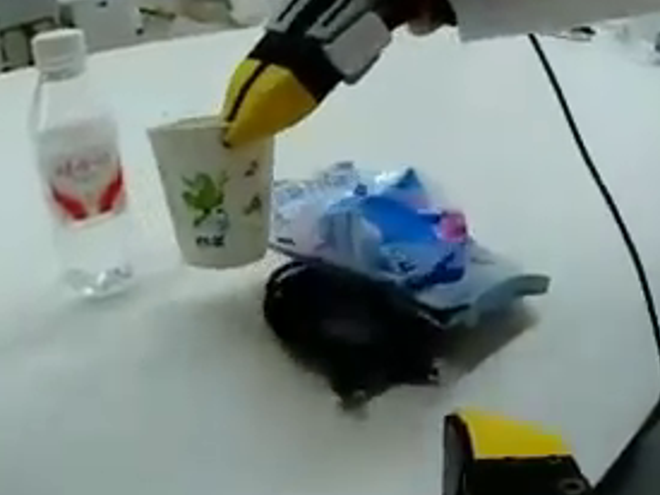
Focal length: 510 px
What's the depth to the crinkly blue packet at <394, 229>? Close to 14.0 in.
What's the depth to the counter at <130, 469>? Close to 8.7 in.
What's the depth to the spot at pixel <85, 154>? Close to 10.6 in.
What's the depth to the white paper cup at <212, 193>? Close to 10.7 in.
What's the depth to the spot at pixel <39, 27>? Close to 97.8 in.
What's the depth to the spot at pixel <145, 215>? Close to 16.6 in.
